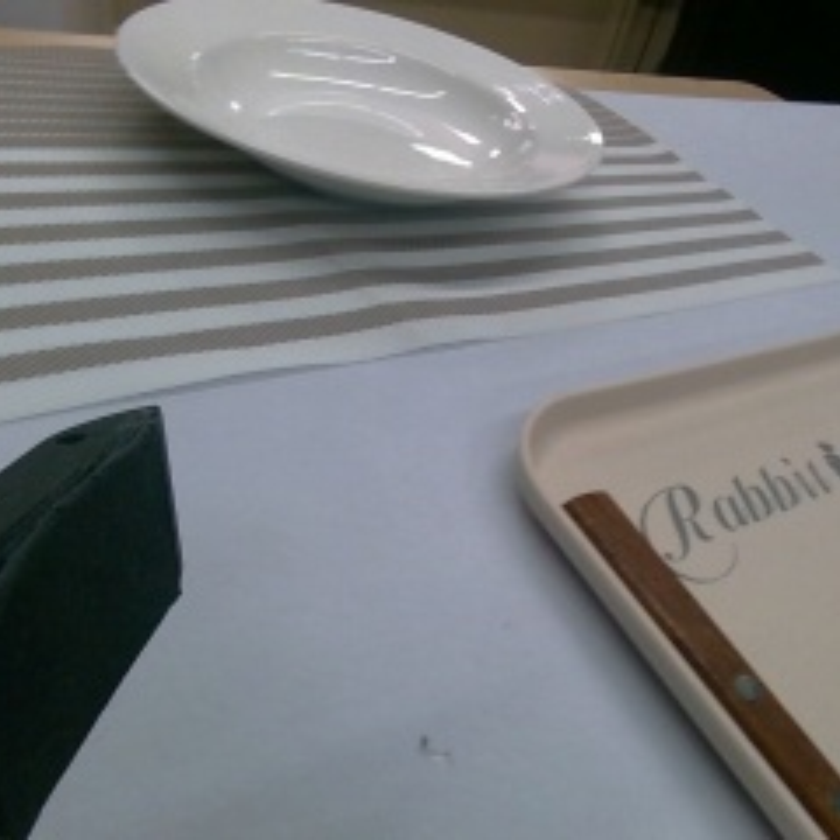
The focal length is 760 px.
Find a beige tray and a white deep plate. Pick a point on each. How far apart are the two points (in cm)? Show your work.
Beige tray: at (806, 425), depth ≈ 27.1 cm
White deep plate: at (369, 103), depth ≈ 38.2 cm
Difference in the image plane ≈ 23.6 cm
Depth difference = 38.2 - 27.1 = 11.1 cm
Total distance = √(difference in the image plane² + depth difference²) = √(23.6² + 11.1²) = 26.1 cm
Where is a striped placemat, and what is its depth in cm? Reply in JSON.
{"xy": [12, 253], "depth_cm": 23.8}
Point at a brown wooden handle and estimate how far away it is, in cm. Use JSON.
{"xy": [792, 754], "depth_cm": 15.8}
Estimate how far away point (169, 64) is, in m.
0.312
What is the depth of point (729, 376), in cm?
27.4
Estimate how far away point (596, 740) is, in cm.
16.4
